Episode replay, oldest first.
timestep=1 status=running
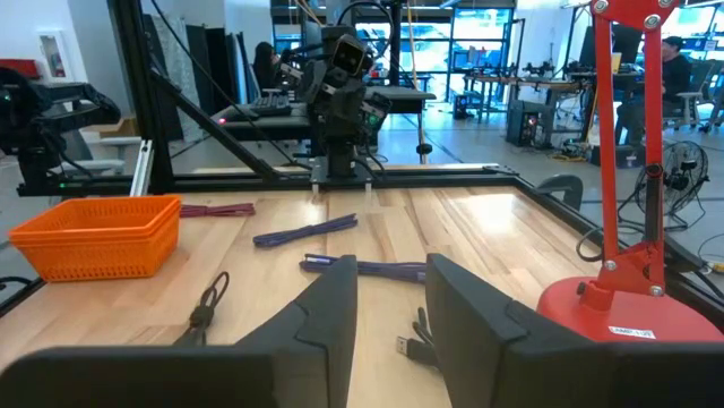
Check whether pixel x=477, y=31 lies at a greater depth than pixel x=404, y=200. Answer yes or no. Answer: Yes.
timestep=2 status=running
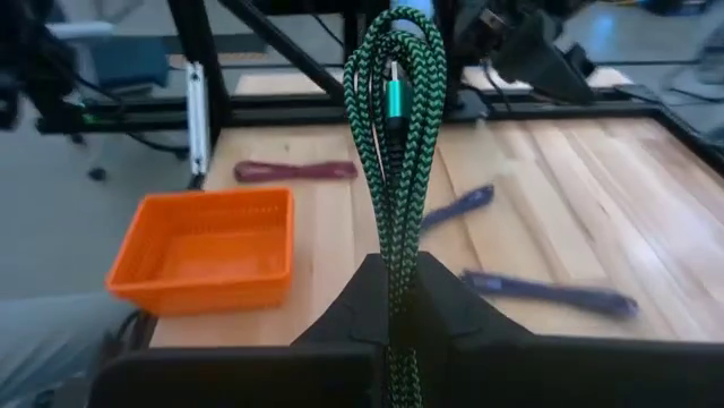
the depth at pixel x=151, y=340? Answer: That's 0.34 metres.
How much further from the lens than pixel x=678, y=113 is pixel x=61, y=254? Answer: 0.85 metres.
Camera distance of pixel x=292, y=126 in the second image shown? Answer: Pixel x=292, y=126 in the second image shown sits about 0.59 metres away.
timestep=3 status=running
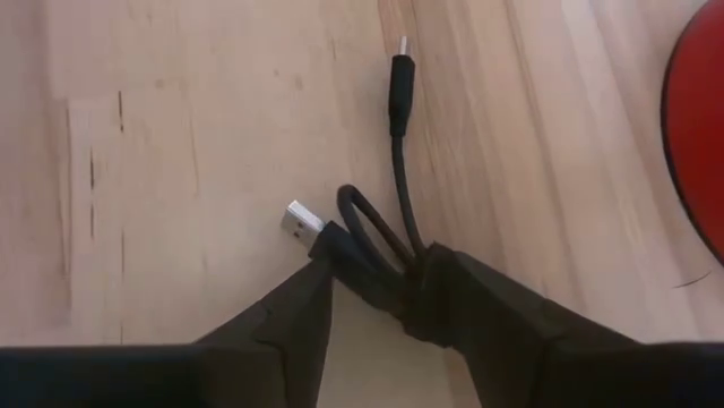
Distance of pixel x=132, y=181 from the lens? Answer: 0.11 metres or so.
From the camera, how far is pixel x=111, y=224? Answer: I'd say 0.11 metres.
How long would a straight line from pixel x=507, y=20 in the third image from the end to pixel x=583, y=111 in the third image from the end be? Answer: It comes to 1.52 metres.
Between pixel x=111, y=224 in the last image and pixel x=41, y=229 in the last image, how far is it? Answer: Approximately 0.02 metres.
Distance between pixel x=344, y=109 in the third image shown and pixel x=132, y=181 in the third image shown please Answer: Around 0.07 metres.
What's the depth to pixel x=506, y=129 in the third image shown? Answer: Around 0.12 metres.
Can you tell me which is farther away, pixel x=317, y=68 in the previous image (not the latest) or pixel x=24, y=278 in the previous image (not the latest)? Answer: Pixel x=24, y=278 in the previous image (not the latest), by depth.
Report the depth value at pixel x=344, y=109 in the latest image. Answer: Estimated at 0.11 metres.
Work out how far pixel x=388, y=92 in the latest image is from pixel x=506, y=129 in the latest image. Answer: 0.04 metres or so.
